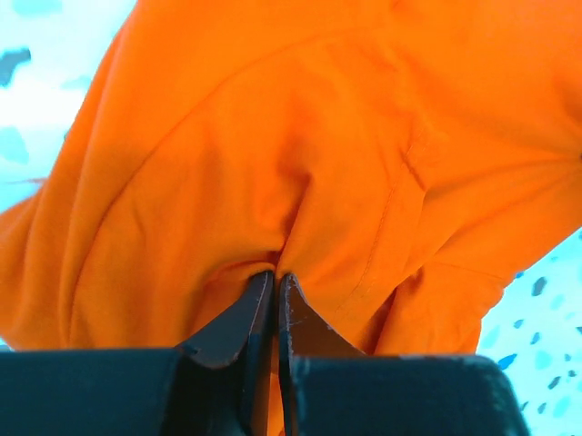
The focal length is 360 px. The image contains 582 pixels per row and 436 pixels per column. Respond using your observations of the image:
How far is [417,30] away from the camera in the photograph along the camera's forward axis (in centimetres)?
18.0

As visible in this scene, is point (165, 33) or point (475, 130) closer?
point (165, 33)

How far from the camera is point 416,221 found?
0.187 metres

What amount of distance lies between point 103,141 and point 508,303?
0.269m

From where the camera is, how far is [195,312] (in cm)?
15.7

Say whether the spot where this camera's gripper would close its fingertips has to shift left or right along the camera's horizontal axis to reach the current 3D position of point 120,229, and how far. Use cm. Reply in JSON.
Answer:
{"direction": "left", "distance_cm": 6.7}

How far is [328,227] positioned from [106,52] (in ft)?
0.396

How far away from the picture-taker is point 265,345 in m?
0.091

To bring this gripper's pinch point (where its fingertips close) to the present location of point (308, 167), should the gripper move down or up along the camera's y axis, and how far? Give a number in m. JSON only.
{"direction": "up", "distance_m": 0.049}

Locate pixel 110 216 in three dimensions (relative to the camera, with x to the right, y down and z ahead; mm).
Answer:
(-79, -2, 149)

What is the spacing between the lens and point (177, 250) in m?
0.155

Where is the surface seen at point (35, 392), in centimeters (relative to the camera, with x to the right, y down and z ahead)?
(-2.3, 1.5, 3.1)

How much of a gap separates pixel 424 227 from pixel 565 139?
0.344 feet

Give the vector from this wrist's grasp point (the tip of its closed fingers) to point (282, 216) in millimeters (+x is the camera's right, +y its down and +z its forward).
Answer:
(1, -26, 19)

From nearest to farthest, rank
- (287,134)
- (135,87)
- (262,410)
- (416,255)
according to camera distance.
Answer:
(262,410) → (135,87) → (287,134) → (416,255)

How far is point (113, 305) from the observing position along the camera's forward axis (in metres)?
0.149

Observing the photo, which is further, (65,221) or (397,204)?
(397,204)

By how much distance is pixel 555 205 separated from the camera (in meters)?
0.210

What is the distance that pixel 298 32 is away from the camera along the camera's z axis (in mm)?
166

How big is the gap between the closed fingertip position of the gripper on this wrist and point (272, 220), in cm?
3.0

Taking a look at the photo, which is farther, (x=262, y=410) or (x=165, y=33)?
(x=165, y=33)

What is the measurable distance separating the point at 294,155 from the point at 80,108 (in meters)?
0.094

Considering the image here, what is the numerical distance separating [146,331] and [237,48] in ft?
0.432

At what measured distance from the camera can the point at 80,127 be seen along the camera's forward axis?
143 millimetres

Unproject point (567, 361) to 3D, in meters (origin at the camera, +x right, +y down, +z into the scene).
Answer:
(0.218, 0.113, 0.281)

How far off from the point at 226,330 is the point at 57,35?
0.144 meters

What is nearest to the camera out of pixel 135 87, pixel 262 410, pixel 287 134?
pixel 262 410
